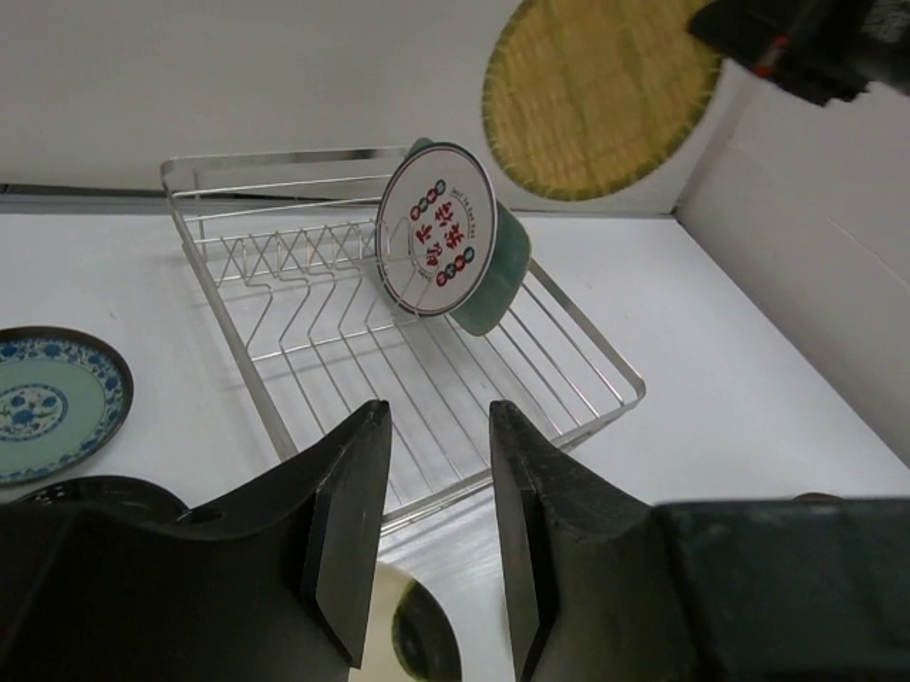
Measured from the fingertips, the blue-patterned plate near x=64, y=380 is 17.2 inches away.
